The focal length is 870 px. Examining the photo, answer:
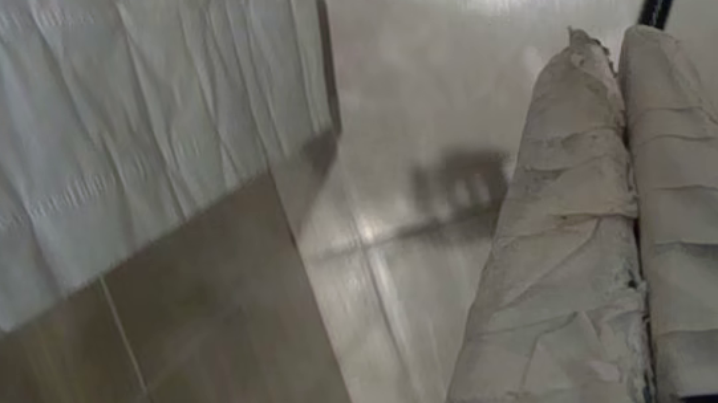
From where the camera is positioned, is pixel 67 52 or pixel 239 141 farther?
pixel 239 141

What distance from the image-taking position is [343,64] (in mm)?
683

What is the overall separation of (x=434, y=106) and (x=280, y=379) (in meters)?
0.23

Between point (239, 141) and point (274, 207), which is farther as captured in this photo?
point (274, 207)

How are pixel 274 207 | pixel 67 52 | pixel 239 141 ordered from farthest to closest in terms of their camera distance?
pixel 274 207 → pixel 239 141 → pixel 67 52

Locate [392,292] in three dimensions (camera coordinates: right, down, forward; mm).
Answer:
(31, 74, 716)

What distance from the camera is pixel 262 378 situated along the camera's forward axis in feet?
1.97

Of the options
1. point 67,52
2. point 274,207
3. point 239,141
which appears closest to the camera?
point 67,52

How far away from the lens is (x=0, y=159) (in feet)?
0.76

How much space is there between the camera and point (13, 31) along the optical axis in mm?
249

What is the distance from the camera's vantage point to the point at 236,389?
1.850 ft

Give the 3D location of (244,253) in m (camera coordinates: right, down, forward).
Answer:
(-0.075, 0.036, 0.632)

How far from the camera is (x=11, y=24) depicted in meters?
0.25

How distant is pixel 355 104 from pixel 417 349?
0.683ft

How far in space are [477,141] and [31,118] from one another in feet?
1.51

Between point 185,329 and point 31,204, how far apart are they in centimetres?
29.1

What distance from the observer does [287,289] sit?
68.7 cm

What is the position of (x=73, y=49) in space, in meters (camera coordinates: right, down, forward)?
(-0.084, -0.047, 0.277)

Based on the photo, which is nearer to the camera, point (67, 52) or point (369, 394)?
point (67, 52)

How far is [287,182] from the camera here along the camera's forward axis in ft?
2.36

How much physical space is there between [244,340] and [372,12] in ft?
0.85

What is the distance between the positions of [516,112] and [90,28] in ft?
1.39

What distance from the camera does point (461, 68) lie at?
0.66 m
